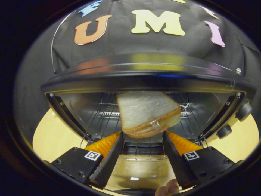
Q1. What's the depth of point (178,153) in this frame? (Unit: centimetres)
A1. 6.8 cm.

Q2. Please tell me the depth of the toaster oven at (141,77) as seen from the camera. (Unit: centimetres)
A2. It's 6.0 cm away.

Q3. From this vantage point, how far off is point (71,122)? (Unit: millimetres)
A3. I'd estimate 124 mm.

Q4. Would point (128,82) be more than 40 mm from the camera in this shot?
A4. yes

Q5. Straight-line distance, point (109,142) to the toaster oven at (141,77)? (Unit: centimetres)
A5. Close to 11.0 cm.

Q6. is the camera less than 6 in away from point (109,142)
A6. yes

